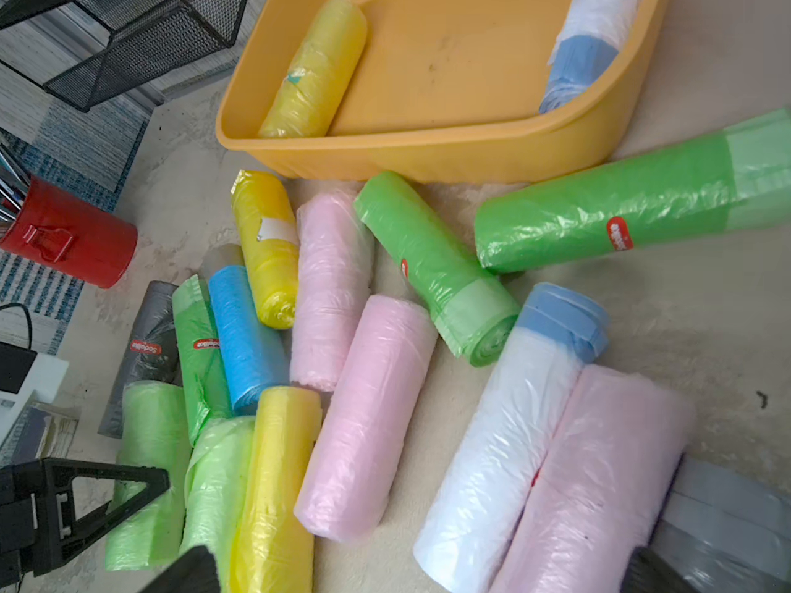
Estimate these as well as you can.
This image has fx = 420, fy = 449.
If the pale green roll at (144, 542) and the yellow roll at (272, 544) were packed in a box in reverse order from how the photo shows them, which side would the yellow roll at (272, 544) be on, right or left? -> Left.
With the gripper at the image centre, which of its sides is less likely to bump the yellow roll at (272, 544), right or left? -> Right.
